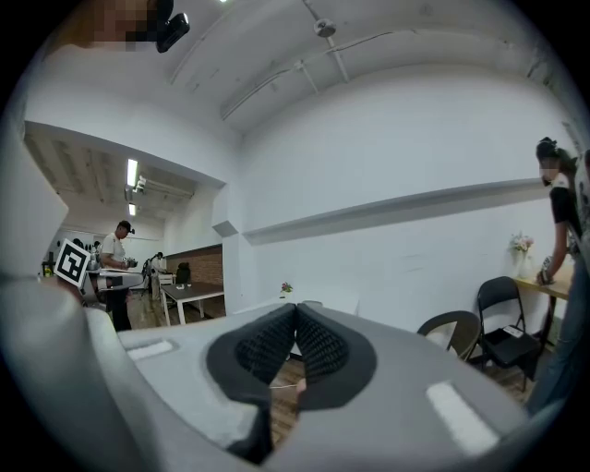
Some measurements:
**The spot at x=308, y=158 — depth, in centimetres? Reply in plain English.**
Relative to the camera, the spot at x=308, y=158 sits at a depth of 123.8 centimetres.

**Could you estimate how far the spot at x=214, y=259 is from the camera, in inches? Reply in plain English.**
The spot at x=214, y=259 has a depth from the camera of 91.8 inches.

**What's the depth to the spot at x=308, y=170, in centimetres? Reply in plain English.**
In this image, the depth of the spot at x=308, y=170 is roughly 122.7 centimetres.

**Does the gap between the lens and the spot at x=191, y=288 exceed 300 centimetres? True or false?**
False

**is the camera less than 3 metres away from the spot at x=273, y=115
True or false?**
True

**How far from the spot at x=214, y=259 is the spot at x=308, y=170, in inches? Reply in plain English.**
The segment joining the spot at x=308, y=170 and the spot at x=214, y=259 has a length of 86.5 inches.

